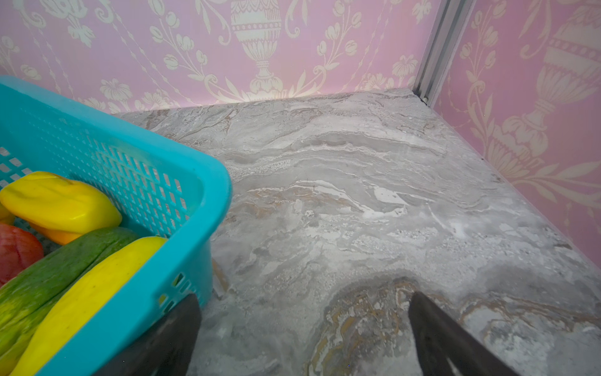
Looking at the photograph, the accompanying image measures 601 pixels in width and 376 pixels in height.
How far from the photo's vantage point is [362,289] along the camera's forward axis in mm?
176

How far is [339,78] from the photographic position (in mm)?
435

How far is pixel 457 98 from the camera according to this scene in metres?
0.39

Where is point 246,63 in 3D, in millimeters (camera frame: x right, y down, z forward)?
(-103, -220, 400)

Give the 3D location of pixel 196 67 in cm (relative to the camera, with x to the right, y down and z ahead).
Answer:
(-19.4, -21.2, 39.5)

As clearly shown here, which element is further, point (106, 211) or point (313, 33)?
point (313, 33)

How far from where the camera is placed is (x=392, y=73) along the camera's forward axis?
1.442 feet

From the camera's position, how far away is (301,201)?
240mm

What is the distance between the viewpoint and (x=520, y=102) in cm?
28.5

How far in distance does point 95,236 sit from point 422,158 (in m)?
0.35

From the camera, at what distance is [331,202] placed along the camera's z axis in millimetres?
238

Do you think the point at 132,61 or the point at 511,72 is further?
the point at 132,61

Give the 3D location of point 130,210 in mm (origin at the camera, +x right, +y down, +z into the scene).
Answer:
(-154, 19, 192)

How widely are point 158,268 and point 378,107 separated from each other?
0.40 meters

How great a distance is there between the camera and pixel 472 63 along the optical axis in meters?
0.35

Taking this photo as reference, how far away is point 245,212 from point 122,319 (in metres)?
0.16

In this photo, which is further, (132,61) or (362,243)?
(132,61)

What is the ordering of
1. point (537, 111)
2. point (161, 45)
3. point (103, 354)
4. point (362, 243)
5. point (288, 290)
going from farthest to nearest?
point (161, 45) > point (537, 111) > point (362, 243) > point (288, 290) > point (103, 354)

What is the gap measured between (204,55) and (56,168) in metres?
0.27

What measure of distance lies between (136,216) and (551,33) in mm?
486

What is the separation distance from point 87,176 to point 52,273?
0.10m

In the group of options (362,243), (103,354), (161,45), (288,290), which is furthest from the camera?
(161,45)

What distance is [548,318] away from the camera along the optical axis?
15.8 cm
